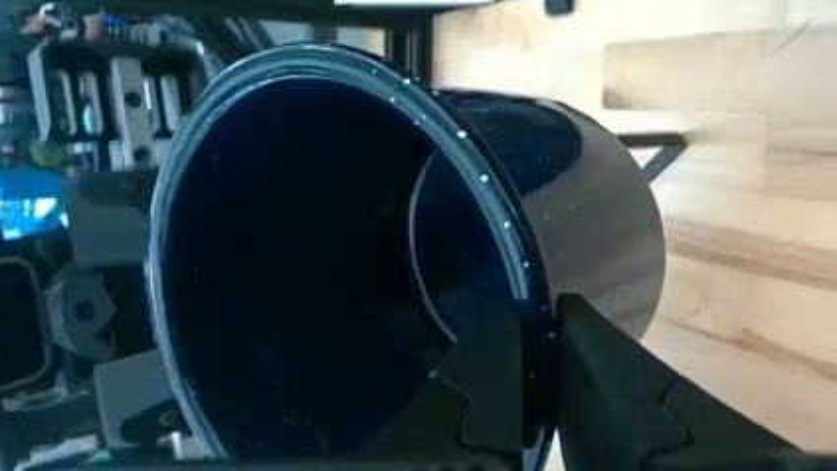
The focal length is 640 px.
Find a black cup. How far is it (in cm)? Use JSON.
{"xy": [386, 210], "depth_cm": 17.6}
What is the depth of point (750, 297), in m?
0.38
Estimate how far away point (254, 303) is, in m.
0.16
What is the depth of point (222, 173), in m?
0.14
